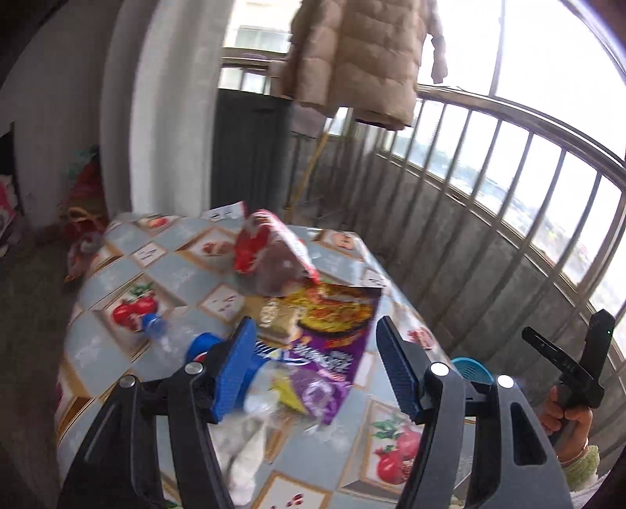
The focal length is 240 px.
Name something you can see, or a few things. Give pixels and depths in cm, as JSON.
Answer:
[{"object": "table", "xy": [395, 415], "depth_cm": 25.2}]

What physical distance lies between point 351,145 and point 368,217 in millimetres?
564

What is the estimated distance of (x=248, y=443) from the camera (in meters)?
0.18

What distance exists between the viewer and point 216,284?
0.38 metres

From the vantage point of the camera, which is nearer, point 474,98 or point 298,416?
point 298,416

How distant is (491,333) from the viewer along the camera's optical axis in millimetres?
789

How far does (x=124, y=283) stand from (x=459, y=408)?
1.509 ft

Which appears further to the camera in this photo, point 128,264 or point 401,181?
point 401,181

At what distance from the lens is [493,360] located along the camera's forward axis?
77.0 cm

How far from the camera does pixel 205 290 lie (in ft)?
1.19

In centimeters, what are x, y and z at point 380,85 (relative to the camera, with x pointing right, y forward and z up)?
(23.6, 64.4, 61.5)

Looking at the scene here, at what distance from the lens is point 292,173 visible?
1.67 metres

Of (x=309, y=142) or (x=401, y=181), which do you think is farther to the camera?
(x=309, y=142)

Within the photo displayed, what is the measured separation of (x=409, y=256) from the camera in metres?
1.21

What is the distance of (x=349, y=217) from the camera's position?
1717 mm

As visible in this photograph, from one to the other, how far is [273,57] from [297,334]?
161.4cm

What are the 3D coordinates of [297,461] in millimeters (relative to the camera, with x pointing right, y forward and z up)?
(-16, 191, -211)

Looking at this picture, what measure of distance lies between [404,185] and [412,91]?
579mm
